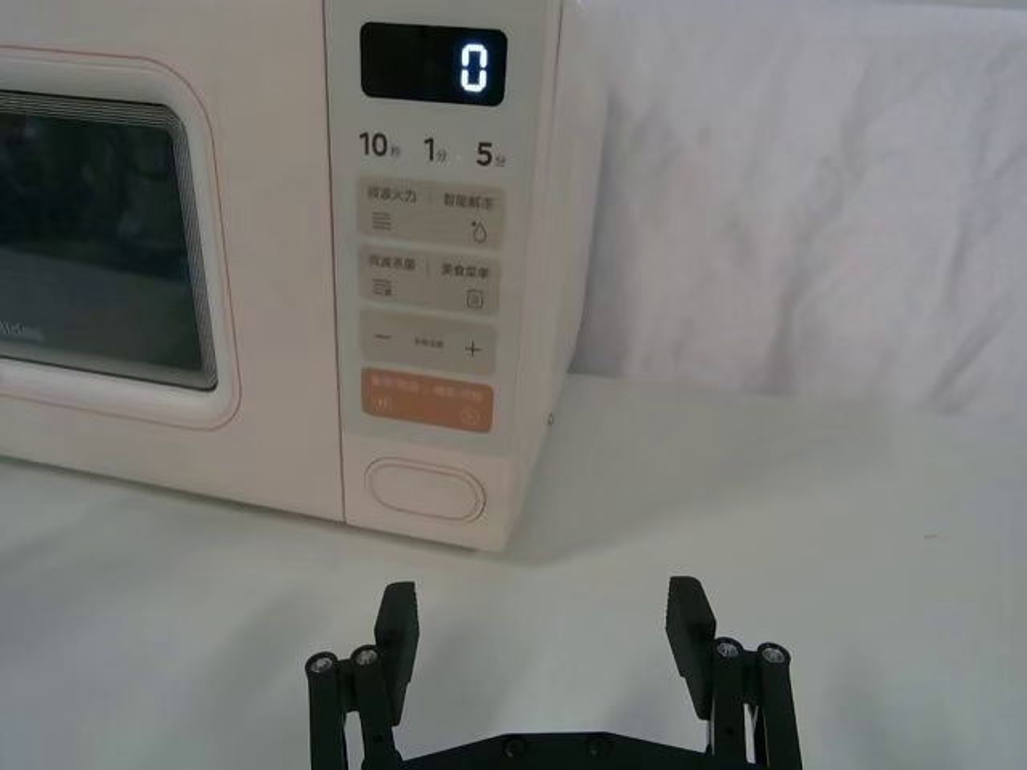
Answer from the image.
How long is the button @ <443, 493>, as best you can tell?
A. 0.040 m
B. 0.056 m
B.

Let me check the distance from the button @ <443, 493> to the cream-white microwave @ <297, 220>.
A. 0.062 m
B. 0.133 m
B.

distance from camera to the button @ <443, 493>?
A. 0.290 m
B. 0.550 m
A.

